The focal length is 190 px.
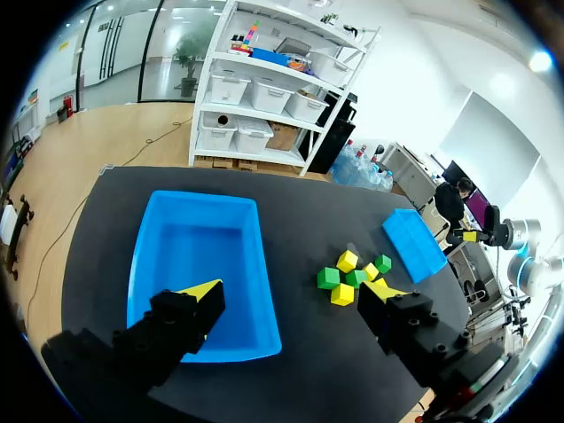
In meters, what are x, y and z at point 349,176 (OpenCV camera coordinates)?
(0.696, -0.360, 1.815)

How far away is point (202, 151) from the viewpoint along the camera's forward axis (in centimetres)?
138.1

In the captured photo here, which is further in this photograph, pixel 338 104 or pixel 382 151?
pixel 382 151

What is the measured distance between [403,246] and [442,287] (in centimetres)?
29.1

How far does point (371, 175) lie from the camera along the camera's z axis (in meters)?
1.708

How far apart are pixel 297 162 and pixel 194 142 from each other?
0.968 metres

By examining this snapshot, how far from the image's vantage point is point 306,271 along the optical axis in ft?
1.071

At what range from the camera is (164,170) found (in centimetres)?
35.9

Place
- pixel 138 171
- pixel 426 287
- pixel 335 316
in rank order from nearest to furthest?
pixel 335 316, pixel 138 171, pixel 426 287

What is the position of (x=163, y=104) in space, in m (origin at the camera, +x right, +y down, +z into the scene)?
(-1.777, -1.593, 2.021)

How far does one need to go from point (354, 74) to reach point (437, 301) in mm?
1603

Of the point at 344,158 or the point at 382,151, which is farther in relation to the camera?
the point at 382,151

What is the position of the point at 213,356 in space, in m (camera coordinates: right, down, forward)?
(-0.070, 0.142, 0.133)

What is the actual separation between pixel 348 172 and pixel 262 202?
5.381ft

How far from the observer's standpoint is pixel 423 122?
209.6cm

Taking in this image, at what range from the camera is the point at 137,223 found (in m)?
0.258

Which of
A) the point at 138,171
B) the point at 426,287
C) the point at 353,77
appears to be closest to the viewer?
the point at 138,171

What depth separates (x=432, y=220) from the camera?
4.953 feet

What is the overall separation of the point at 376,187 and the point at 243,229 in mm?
1763

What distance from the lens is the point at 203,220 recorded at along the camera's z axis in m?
0.299

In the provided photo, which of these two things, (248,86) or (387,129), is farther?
(387,129)

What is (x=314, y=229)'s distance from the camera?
1.337 ft

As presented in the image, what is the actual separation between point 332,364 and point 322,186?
0.456 meters
